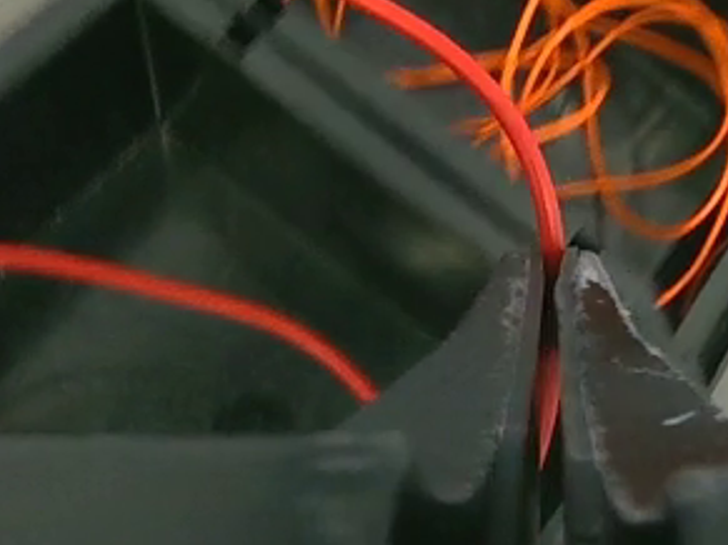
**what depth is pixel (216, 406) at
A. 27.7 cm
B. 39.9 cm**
A

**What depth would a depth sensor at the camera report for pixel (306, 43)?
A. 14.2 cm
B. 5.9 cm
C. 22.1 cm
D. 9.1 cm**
C

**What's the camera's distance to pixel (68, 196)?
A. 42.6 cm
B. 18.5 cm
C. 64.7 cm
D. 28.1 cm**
D

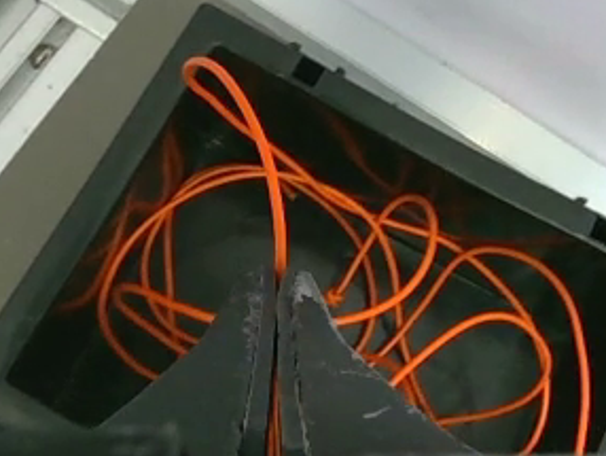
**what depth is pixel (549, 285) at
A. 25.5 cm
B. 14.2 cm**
A

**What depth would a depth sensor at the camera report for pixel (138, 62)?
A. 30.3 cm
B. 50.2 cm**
A

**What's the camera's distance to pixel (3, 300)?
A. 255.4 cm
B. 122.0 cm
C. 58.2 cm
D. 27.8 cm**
D

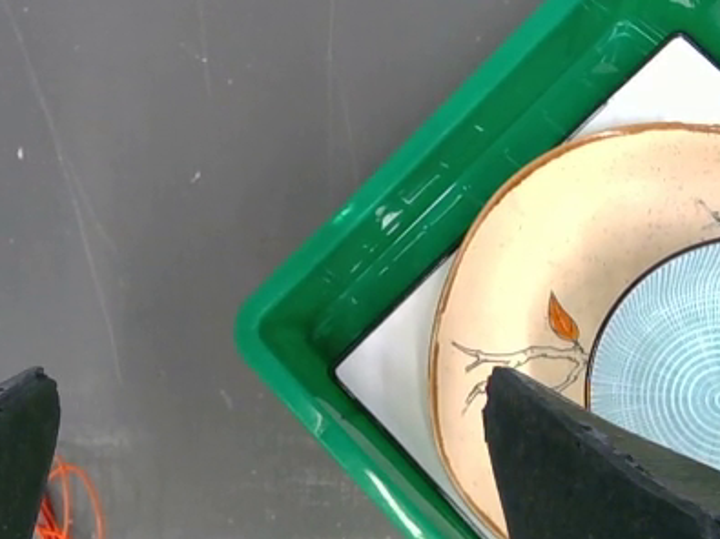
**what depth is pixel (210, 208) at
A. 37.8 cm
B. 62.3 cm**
A

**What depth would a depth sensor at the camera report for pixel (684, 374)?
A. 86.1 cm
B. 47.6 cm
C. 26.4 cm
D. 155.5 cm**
C

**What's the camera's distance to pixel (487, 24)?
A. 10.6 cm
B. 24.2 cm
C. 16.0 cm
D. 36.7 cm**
D

